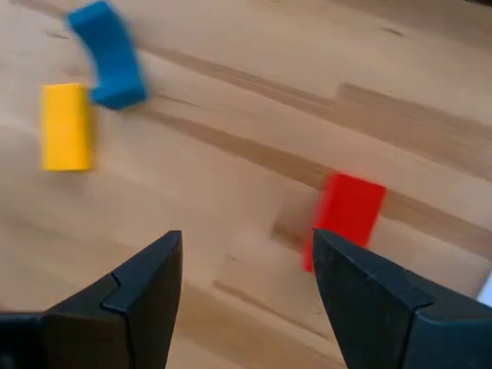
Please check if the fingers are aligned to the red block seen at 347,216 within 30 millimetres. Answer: nope
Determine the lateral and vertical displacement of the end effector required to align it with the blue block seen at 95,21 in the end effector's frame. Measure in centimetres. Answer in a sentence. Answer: To center the blue block seen at 95,21 on the tool axis, the gripper moves 9 centimetres left and 8 centimetres up.
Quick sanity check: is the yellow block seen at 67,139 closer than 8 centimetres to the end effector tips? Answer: nope
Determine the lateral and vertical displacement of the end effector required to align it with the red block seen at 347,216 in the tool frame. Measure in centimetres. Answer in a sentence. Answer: In gripper coordinates, pointing the fingers straight at the red block seen at 347,216 calls for a shift of 6 centimetres right and 3 centimetres down.
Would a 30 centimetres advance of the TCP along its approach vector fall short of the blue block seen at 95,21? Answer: nope
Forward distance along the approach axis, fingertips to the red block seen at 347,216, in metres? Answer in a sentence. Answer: Only counting the approach direction, the red block seen at 347,216 is forward of the fingertip plane by 0.08 metres.
